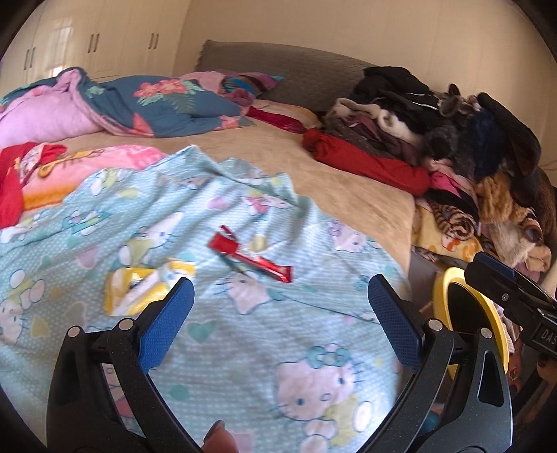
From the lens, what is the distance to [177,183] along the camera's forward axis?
33.6 cm

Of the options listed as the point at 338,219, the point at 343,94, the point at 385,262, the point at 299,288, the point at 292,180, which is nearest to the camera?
the point at 299,288

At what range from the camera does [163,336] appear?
0.231 ft

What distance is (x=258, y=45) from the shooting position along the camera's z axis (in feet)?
4.475

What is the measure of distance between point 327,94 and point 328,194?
3.547ft

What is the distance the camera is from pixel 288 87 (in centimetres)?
133.2

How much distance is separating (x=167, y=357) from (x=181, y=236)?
0.504 ft

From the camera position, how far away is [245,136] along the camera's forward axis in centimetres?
80.7

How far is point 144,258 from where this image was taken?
0.690 feet

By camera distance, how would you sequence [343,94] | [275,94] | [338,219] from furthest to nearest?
[275,94]
[343,94]
[338,219]

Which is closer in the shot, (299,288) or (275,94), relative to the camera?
(299,288)

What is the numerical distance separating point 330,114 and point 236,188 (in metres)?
0.685

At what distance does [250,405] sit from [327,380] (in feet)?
0.252

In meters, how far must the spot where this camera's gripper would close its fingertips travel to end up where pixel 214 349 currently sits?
0.110

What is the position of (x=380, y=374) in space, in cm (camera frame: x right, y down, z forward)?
(11.4, 16.9, 17.3)

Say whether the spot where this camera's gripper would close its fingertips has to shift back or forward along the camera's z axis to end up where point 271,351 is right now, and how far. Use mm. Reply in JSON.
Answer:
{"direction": "forward", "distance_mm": 49}

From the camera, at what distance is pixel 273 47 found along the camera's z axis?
131.4cm

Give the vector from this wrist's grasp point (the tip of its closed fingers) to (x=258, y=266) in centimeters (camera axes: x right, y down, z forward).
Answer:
(-2.3, 1.8, 12.3)

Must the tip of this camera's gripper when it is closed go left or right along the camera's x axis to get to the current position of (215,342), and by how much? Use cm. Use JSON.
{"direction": "left", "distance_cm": 6.0}

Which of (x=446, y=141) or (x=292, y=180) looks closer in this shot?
(x=292, y=180)

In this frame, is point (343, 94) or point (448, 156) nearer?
point (448, 156)

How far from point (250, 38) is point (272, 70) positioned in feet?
2.059

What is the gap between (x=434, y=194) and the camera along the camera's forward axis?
73.0 cm

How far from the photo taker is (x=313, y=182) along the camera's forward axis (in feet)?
1.865

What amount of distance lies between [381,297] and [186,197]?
30.5 centimetres

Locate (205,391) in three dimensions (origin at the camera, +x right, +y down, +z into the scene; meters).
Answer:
(-0.062, 0.144, 0.132)

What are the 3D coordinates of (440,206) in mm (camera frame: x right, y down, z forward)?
(663, -63, 691)
